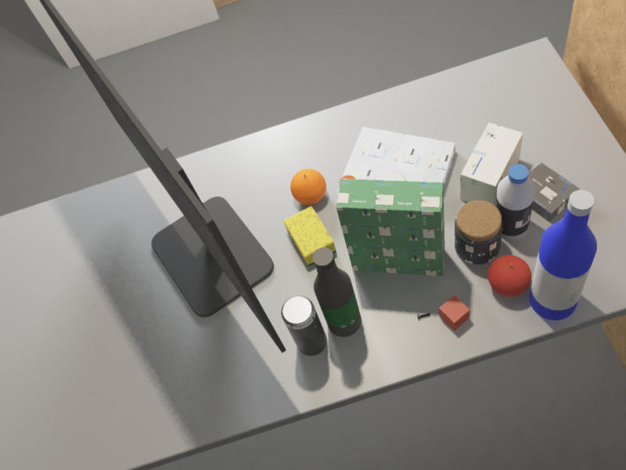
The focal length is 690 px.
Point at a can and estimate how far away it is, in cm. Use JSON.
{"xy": [304, 325], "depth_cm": 105.4}
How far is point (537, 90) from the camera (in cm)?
136.7
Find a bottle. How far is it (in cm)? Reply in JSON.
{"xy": [336, 295], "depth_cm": 104.6}
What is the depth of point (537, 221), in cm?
122.0
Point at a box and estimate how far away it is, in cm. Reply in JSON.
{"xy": [393, 225], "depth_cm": 107.7}
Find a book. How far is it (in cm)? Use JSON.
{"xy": [400, 156], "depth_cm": 130.9}
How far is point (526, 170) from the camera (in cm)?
108.3
